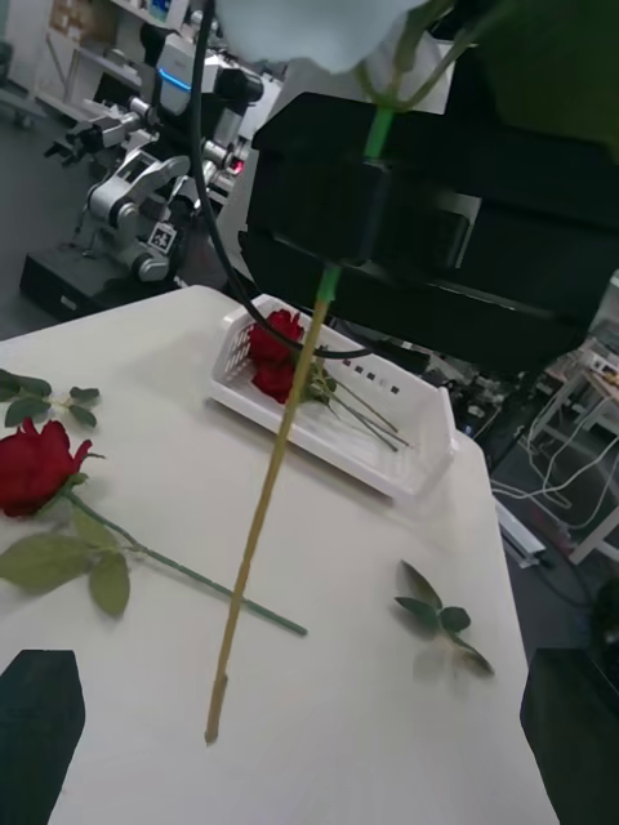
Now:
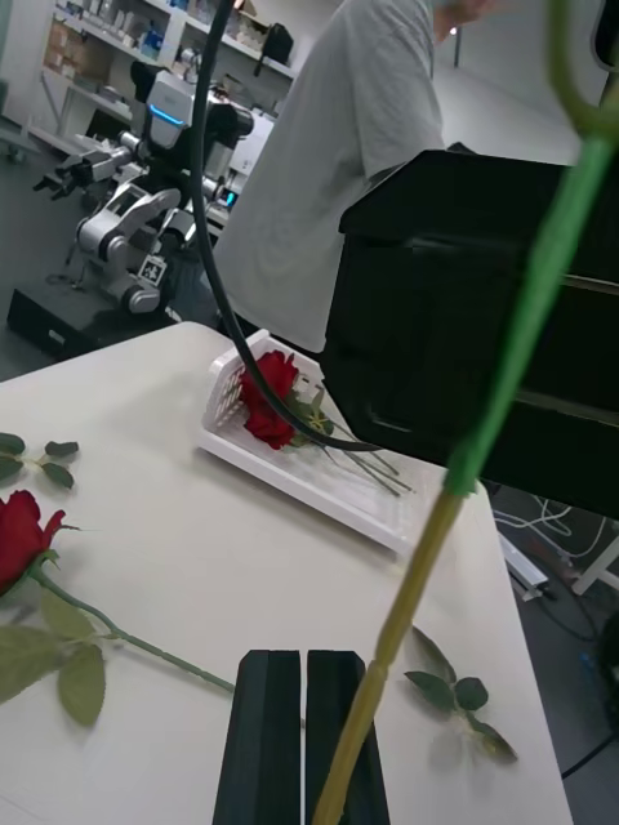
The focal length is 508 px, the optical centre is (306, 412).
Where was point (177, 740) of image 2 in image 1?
[192, 634]
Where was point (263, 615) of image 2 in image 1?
[268, 543]
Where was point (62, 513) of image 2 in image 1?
[89, 443]
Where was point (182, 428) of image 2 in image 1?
[194, 381]
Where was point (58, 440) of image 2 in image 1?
[81, 386]
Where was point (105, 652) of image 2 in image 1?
[128, 562]
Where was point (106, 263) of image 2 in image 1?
[116, 230]
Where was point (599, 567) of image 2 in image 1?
[596, 538]
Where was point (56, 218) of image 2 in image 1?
[64, 186]
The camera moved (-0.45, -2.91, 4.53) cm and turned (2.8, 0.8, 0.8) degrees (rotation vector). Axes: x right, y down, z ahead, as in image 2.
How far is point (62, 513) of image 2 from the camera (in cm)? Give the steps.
Match in image 1: (89, 443)
Lens distortion: small
Corrected for the turn = (89, 443) rotated by (-2.8, -0.8, -0.8) degrees = (80, 471)
Shift in y = 471 − 513 = -42 px
Pixels from centre = 471 − 412 = 59 px
Depth = (focal length × move down − pixels from centre × move ahead) / shift = (508 × (-2.91) − 59 × 4.53) / (-42) = (-1478.28 − 267.27) / (-42) = -1745.55 / (-42) = 41.6 cm
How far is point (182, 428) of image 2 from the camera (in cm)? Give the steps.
Match in image 1: (194, 381)
Lens distortion: small
Corrected for the turn = (194, 381) rotated by (-2.8, -0.8, -0.8) degrees = (186, 407)
Shift in y = 407 − 428 = -21 px
Pixels from centre = 407 − 412 = -5 px
Depth = (focal length × move down − pixels from centre × move ahead) / shift = (508 × (-2.91) − (-5) × 4.53) / (-21) = (-1478.28 − (-22.65)) / (-21) = -1455.63 / (-21) = 69.3 cm
